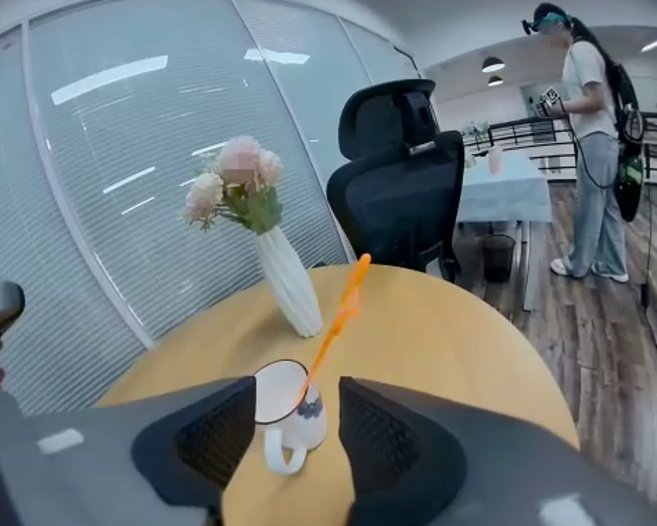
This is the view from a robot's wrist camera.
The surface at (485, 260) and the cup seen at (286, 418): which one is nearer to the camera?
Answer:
cup seen at (286, 418)
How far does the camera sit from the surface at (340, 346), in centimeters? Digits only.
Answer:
34.5
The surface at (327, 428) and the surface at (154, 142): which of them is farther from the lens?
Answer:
surface at (154, 142)
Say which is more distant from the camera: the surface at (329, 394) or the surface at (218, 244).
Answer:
surface at (218, 244)
